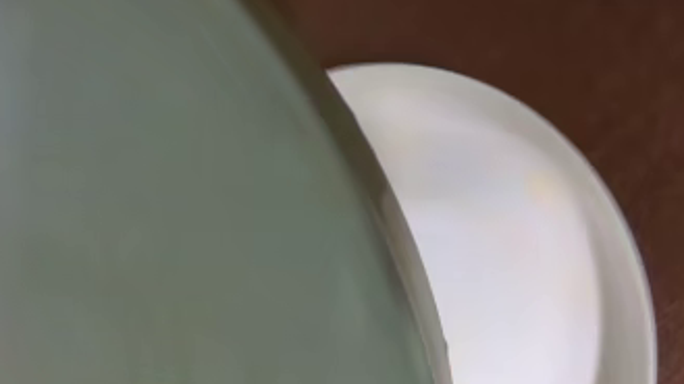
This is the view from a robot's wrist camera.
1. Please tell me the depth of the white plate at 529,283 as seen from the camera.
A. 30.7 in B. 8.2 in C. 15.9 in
B
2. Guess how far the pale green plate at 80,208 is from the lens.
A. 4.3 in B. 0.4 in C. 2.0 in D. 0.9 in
A
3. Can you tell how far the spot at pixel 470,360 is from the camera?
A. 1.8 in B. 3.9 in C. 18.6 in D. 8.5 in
D
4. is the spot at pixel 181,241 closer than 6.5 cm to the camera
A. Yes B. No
B
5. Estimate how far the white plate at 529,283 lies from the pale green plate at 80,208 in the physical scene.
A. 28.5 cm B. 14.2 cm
B
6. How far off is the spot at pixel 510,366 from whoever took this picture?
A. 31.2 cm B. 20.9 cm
B
